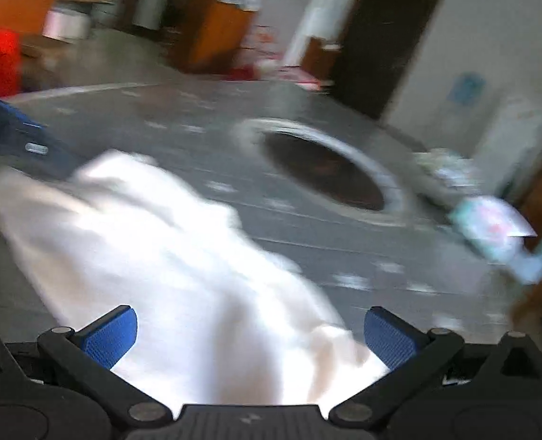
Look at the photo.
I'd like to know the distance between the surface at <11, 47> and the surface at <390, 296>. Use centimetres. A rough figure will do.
193 centimetres
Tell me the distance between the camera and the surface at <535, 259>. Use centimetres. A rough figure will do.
319 centimetres
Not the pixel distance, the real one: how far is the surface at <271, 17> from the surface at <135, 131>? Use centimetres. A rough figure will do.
374 centimetres
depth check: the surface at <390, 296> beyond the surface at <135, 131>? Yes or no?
no
